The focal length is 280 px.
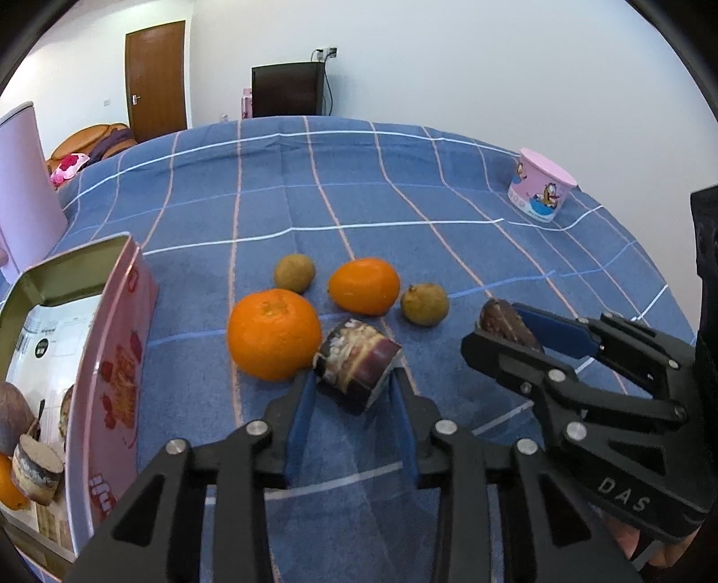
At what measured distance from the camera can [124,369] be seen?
0.332 feet

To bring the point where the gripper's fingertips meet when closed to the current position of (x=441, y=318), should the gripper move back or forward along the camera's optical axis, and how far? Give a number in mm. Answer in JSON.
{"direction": "forward", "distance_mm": 26}

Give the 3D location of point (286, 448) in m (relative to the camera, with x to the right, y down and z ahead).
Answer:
(-0.019, 0.042, 0.071)

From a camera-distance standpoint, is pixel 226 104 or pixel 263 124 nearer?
pixel 263 124

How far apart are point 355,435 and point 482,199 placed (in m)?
0.33

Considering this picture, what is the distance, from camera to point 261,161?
27.7 cm

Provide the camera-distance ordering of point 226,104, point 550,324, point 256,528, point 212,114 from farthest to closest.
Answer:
point 212,114 > point 226,104 > point 550,324 > point 256,528

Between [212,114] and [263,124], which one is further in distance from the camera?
[212,114]

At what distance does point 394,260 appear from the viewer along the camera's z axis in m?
0.20

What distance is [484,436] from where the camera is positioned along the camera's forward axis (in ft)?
0.39

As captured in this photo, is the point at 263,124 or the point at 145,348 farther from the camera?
the point at 263,124

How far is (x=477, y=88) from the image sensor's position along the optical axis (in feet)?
2.45

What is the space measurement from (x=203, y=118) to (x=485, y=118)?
337.5cm

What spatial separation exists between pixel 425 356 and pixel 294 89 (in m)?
1.72

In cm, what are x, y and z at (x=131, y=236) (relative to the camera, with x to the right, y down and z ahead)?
(-13.4, -4.3, 12.4)

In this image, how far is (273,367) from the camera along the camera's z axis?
0.11 metres

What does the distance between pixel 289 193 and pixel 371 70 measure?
52.08 inches

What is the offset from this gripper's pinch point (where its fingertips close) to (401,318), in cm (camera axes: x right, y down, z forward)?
(3.1, -2.7, 3.5)

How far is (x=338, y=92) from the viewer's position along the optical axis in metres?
1.21

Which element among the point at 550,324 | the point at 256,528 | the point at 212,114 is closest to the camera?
the point at 256,528

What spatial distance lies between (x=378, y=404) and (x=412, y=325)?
56 mm

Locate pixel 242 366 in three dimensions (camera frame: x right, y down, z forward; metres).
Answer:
(-0.048, 0.027, 0.113)

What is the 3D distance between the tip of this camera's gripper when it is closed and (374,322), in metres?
0.04

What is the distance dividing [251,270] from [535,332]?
0.18m

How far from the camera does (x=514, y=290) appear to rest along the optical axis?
7.67 inches

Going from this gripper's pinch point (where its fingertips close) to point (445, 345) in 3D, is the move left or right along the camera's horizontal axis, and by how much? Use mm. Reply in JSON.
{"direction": "right", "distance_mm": 56}

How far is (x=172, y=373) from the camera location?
0.12 meters
